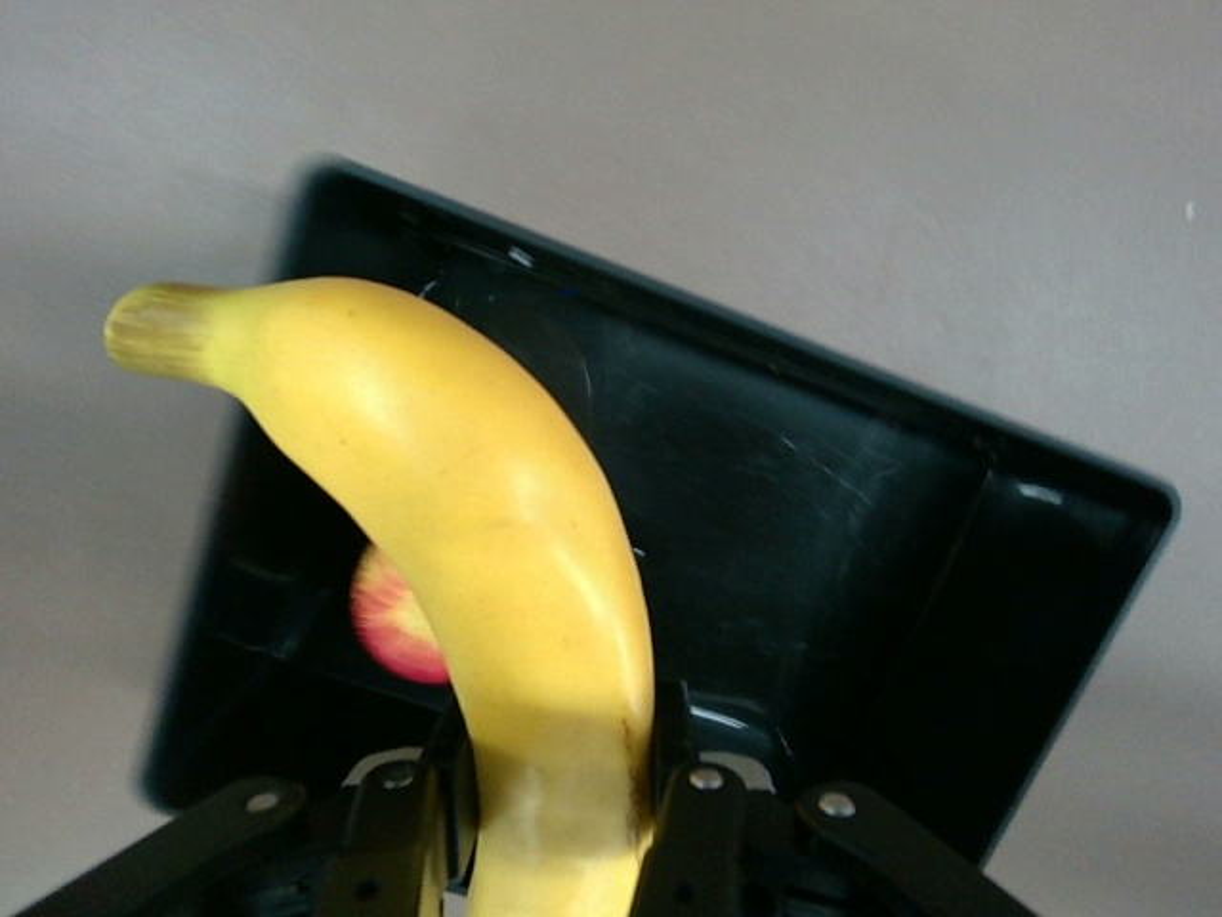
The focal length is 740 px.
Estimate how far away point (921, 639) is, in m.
0.374
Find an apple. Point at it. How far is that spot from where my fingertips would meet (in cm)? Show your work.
Where the fingertips would meet: at (570, 746), depth ~ 16.4 cm
Apple: at (388, 619), depth ~ 29.4 cm
Ahead = object depth - fingertip depth = 29.4 - 16.4 = 13.0 cm
Right of the fingertips ~ -8.1 cm
Down from the fingertips ~ -0.1 cm
Straight-line distance = sqrt(ahead**2 + right**2 + down**2) = sqrt(13.0**2 + (-8.1)**2 + (-0.1)**2) = 15.3 cm
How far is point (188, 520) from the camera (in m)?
0.349
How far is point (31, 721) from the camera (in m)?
0.367
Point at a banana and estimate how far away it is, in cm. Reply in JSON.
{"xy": [396, 405], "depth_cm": 11.7}
